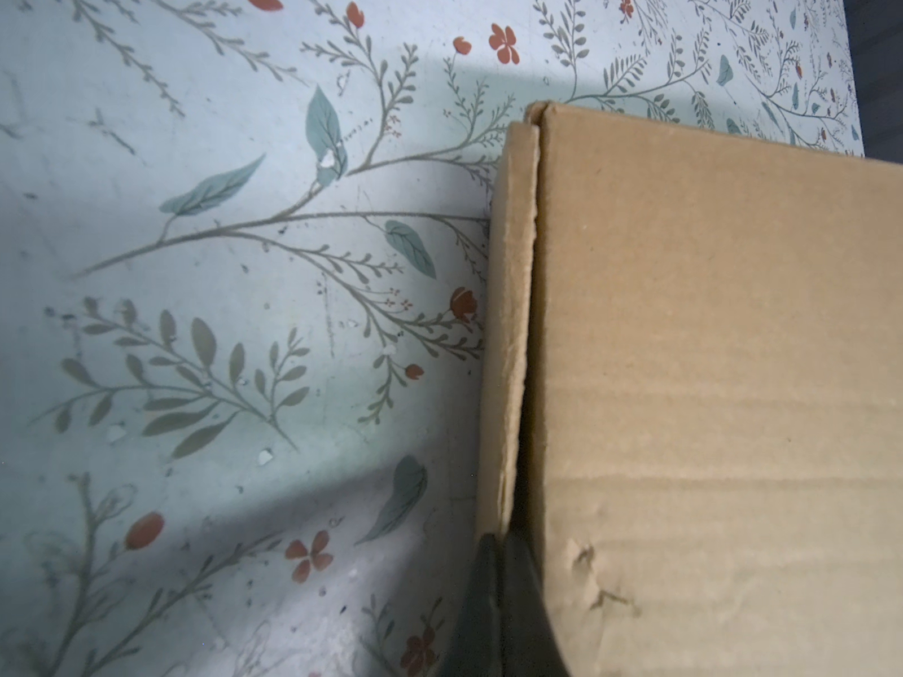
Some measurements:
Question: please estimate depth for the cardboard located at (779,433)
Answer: About 4.4 inches.

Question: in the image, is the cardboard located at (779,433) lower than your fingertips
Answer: No.

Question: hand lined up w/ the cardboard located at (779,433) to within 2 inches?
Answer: No.

